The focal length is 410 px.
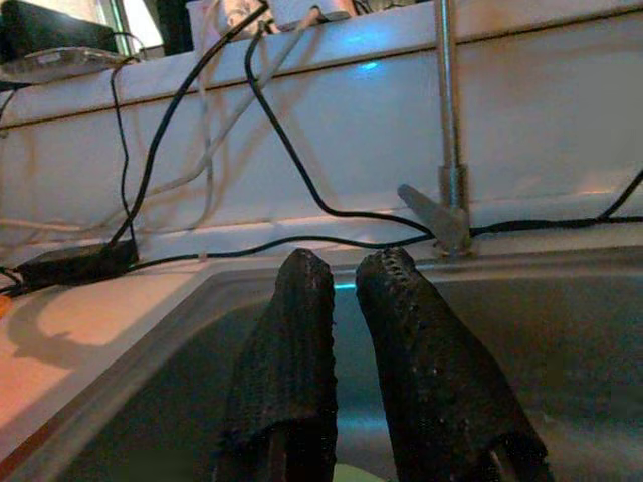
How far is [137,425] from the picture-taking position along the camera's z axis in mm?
273

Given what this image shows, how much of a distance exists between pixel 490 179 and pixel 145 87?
0.387 meters

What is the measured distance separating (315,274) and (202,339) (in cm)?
28.8

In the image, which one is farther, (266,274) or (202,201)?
(202,201)

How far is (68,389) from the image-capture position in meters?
0.285

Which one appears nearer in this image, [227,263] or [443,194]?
[443,194]

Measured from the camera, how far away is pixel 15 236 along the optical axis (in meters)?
0.568

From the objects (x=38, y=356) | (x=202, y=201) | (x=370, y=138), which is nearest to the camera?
(x=38, y=356)

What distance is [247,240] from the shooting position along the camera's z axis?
490 mm

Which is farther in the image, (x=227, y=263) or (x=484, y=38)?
(x=227, y=263)

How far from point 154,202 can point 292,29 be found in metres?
0.270

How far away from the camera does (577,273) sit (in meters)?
0.334

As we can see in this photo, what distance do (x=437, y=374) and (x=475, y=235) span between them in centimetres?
39.2

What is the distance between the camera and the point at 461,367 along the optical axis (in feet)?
0.201

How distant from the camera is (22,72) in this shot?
42.8 cm

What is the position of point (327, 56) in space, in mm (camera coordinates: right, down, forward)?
(7, -179, 401)

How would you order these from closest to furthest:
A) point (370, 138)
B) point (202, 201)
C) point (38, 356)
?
point (38, 356), point (370, 138), point (202, 201)

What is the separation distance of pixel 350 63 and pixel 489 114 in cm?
14.9

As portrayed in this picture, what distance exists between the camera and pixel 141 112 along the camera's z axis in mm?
465

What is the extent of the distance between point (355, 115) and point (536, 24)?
0.180 meters

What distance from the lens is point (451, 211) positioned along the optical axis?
0.361 metres

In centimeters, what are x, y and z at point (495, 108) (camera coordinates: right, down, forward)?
(17.4, -12.5, 39.5)

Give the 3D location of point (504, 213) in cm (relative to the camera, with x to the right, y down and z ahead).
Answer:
(19.6, -2.4, 42.3)
